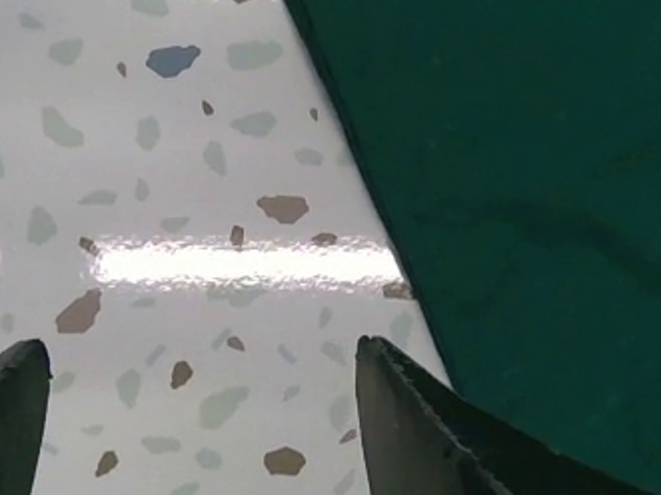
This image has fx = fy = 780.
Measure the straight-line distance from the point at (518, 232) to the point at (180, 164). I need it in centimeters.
14.8
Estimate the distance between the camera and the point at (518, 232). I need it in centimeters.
34.2
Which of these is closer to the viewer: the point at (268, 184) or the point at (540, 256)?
point at (268, 184)
